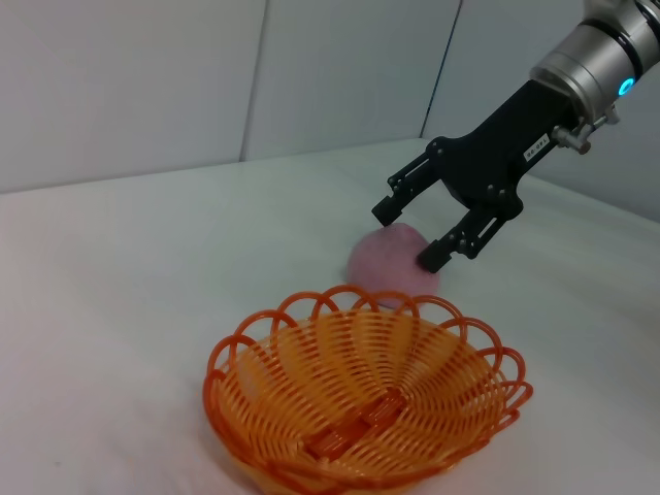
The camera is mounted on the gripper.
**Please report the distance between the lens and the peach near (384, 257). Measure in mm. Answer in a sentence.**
From the viewpoint of this photo, the peach near (384, 257) is 418 millimeters away.

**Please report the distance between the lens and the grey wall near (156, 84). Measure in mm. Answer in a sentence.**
From the viewpoint of this photo, the grey wall near (156, 84) is 524 millimeters away.

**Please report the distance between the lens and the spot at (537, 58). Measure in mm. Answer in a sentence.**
From the viewpoint of this photo, the spot at (537, 58) is 806 millimeters away.

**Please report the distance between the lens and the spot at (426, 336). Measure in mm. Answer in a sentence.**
From the viewpoint of this photo, the spot at (426, 336) is 352 millimeters away.

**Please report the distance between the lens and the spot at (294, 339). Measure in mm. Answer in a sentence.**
From the viewpoint of this photo, the spot at (294, 339) is 322 millimeters away.

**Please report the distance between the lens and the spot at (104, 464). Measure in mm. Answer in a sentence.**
From the viewpoint of this photo, the spot at (104, 464) is 260 millimeters away.

